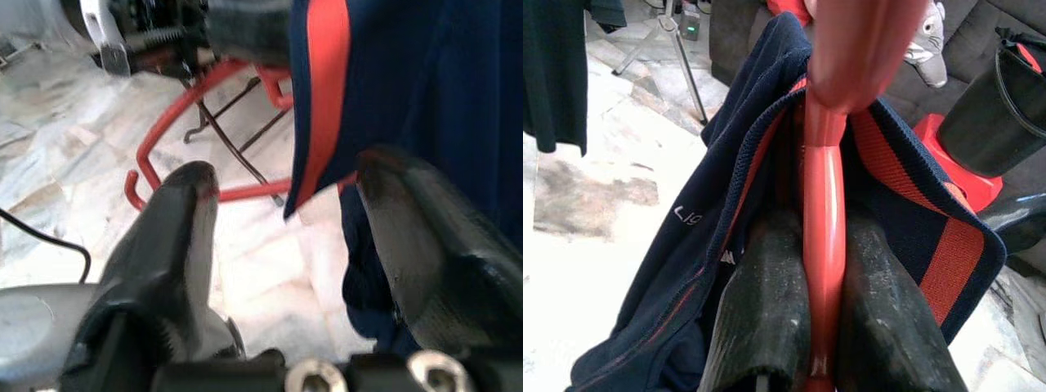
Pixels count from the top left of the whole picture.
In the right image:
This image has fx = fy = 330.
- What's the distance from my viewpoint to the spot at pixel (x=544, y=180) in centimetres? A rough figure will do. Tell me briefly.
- Its depth is about 92 centimeters.
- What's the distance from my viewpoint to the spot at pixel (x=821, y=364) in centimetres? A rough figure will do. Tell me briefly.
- Its depth is about 6 centimeters.
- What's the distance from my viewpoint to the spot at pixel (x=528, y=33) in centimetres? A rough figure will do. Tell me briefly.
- Its depth is about 61 centimeters.
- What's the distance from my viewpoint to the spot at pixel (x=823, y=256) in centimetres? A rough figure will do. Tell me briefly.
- Its depth is about 6 centimeters.
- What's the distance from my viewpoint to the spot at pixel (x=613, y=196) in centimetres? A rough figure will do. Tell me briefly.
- Its depth is about 97 centimeters.
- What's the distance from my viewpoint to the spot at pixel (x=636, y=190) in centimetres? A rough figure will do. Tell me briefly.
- Its depth is about 101 centimeters.
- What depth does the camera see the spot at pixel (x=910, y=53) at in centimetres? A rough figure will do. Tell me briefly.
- The camera is 129 centimeters from the spot at pixel (x=910, y=53).
